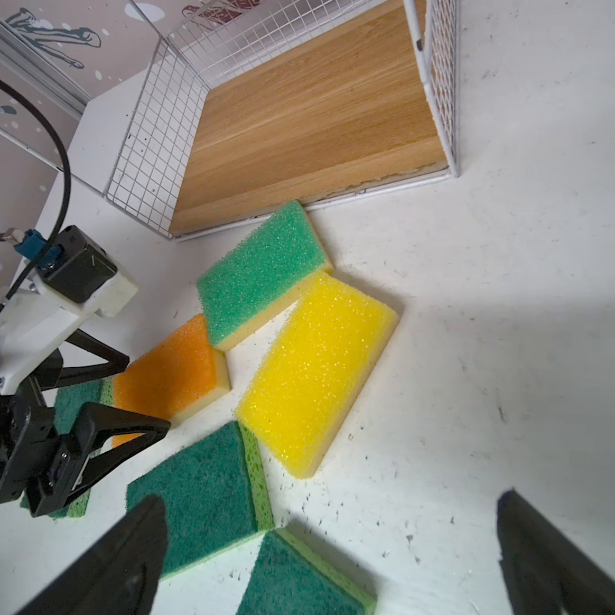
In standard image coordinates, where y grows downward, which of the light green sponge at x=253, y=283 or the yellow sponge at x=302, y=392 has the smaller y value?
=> The light green sponge.
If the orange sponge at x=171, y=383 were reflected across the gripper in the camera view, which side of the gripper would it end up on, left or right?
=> Right.
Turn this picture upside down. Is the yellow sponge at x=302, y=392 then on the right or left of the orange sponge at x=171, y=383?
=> Left.
